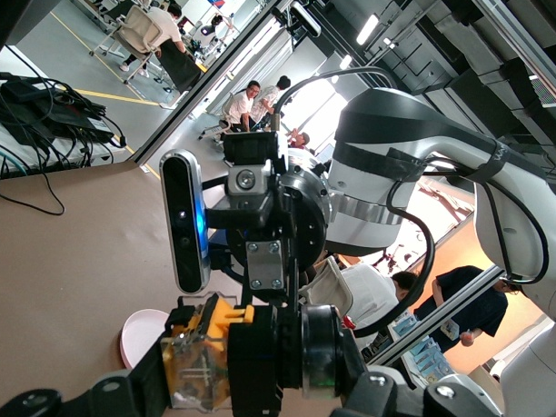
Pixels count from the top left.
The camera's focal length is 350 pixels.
### ok so pixel (15, 260) and the switch at pixel (250, 353), which one is further away from the camera in this shot
pixel (15, 260)

### Depth of pixel (74, 320) from the viewer in centimetres?
61.1

### Does pixel (62, 408) or pixel (138, 221) sit farther from the camera?
pixel (138, 221)

### Identify whichever of pixel (64, 184) and pixel (460, 405) lies farther from the camera.
pixel (64, 184)

### What's the depth of pixel (298, 242) in this frame in centimetres?
27.7

### Based on this photo, what's the distance between the switch at pixel (250, 353) and pixel (138, 221) in centimetres?
97.5

### What's the 3D distance pixel (15, 260) to pixel (64, 184) in centimetres?
31.3

### What is the direct line distance between pixel (298, 242) and pixel (460, 405) in centimetres?
18.7

